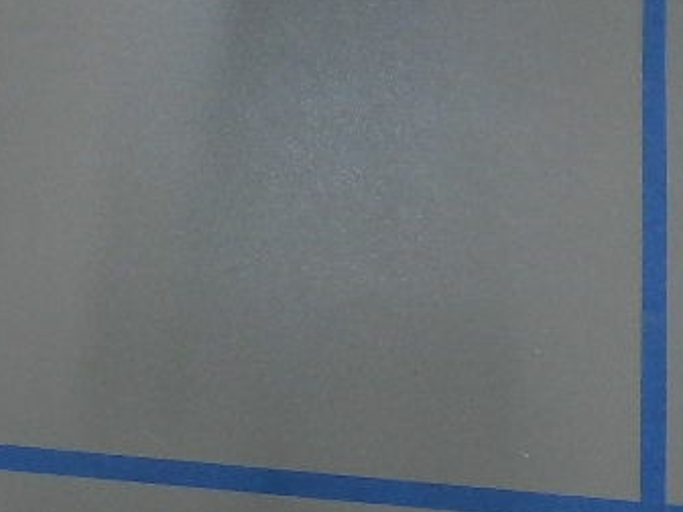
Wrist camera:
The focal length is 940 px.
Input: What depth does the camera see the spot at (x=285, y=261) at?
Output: about 39.1 centimeters
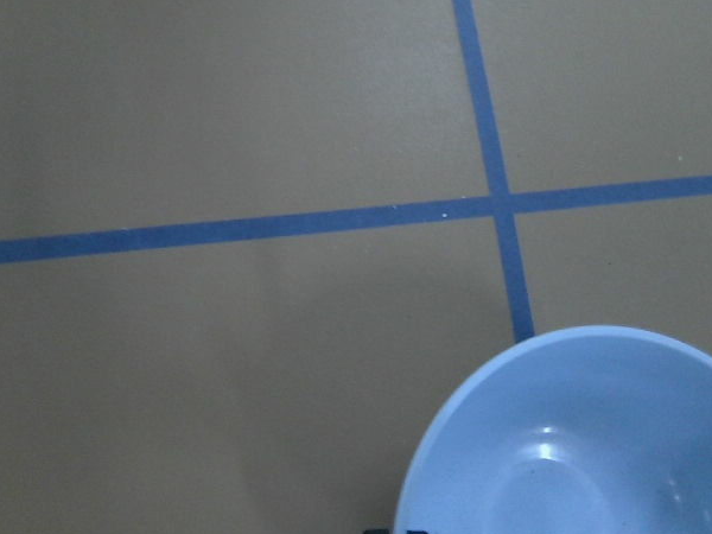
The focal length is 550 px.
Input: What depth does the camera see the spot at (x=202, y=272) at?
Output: about 25.5 centimeters
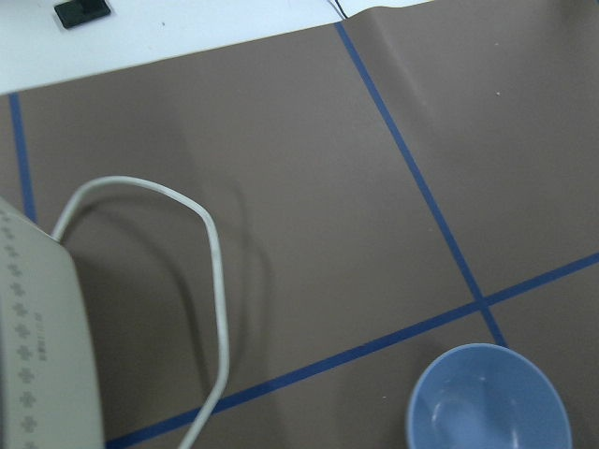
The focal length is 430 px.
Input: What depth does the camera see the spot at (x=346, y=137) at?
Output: about 50.2 centimeters
